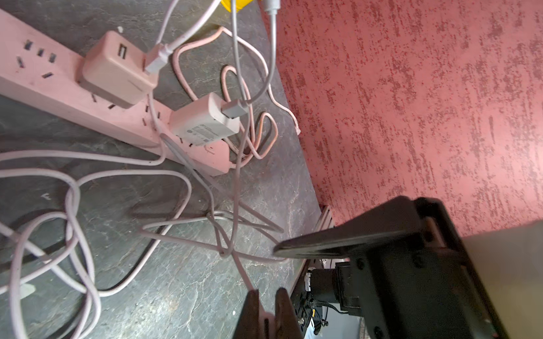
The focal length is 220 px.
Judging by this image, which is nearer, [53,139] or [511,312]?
[511,312]

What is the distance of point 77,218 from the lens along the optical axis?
0.569ft

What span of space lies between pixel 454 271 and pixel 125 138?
262 millimetres

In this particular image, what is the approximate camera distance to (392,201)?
132 mm

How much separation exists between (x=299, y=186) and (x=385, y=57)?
392mm

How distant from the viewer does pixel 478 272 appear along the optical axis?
0.119 metres

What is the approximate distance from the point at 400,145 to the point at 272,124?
14.87 inches

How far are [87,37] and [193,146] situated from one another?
13.6cm

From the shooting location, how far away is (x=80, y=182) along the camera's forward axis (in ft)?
0.570

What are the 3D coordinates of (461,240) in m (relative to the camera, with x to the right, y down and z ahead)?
(0.108, 0.038, 0.129)

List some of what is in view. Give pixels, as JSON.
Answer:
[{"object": "white cable", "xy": [241, 271]}]

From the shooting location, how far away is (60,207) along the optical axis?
0.542 feet

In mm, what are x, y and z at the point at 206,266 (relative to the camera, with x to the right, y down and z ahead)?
(-81, 113, 271)

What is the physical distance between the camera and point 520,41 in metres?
0.494

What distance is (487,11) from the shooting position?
0.503 metres

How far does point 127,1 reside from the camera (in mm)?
258

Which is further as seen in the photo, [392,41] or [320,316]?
[392,41]
